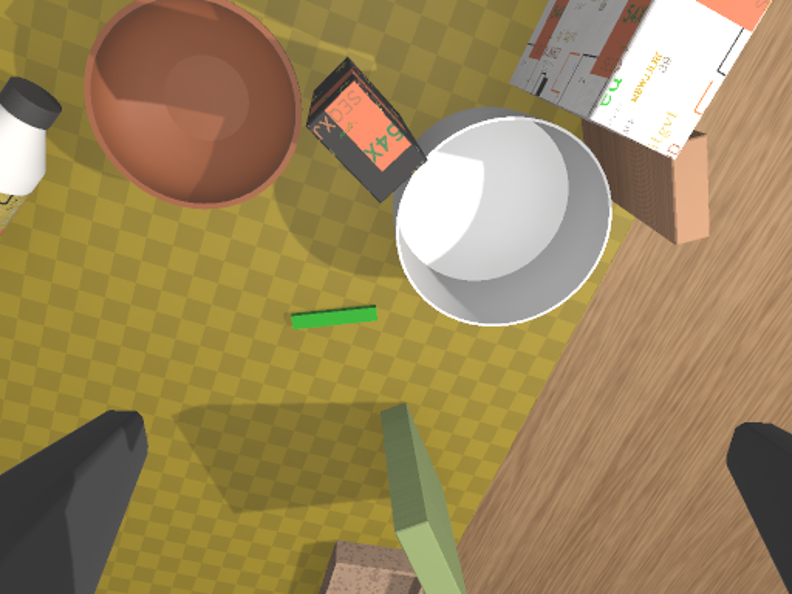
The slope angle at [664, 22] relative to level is 0 degrees.
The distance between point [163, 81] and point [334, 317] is 19.5 cm.
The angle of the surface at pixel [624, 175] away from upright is 0 degrees.
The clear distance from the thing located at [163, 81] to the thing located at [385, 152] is 0.7 cm.
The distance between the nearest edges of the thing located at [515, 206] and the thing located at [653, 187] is 0.9 cm.
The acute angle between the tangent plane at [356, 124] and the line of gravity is 90 degrees.
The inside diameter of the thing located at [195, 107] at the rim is 11.5 cm.
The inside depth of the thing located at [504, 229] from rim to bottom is 6.4 cm.
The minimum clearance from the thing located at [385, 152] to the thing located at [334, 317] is 11.8 cm.
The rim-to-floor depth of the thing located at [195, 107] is 3.6 cm.
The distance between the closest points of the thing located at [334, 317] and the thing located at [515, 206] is 4.6 cm.
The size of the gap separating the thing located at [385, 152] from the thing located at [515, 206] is 1.6 cm.
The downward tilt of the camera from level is 65 degrees.
